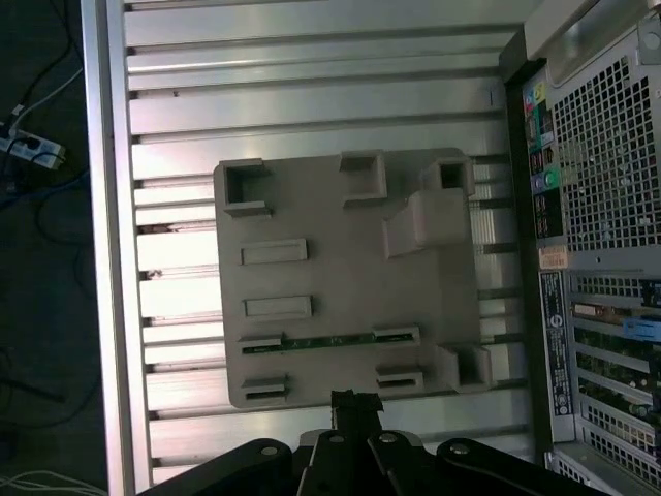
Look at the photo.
From the lens, the spot at pixel x=542, y=424 is about 33.7 cm away.
From the viewpoint of this photo, the spot at pixel x=512, y=348 is 35.3 cm away.
The camera sees the grey holder plate at x=331, y=268 at a depth of 34.4 cm.
Between the spot at pixel x=223, y=397 and the spot at pixel x=649, y=396, the one more in the foreground is the spot at pixel x=649, y=396.
The direct distance between the grey holder plate at x=331, y=268 and the spot at pixel x=542, y=424 works out to 21.9 cm.
The spot at pixel x=593, y=388 lies at roughly 30.6 cm from the camera.
